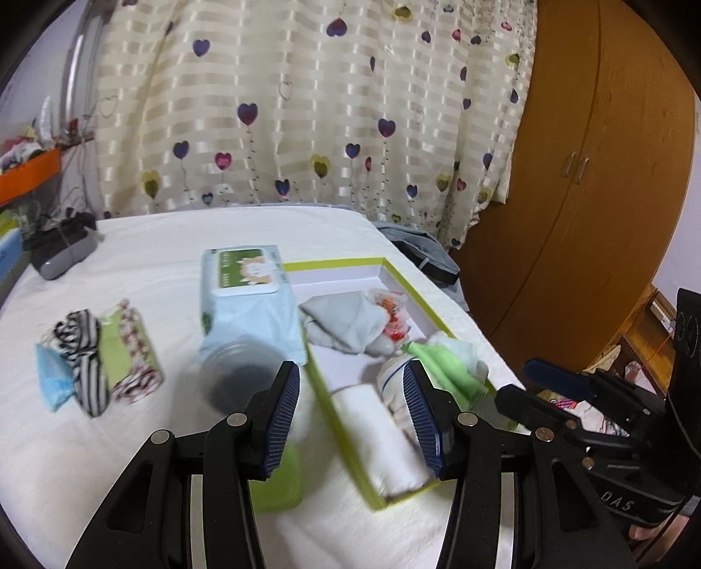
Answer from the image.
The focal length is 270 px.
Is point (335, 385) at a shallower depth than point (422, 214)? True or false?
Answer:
true
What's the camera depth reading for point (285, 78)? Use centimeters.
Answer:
47.0
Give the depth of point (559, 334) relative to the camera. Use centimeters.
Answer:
73.2
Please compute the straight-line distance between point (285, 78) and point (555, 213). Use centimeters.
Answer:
91.0
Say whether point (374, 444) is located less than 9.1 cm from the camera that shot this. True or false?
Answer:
false
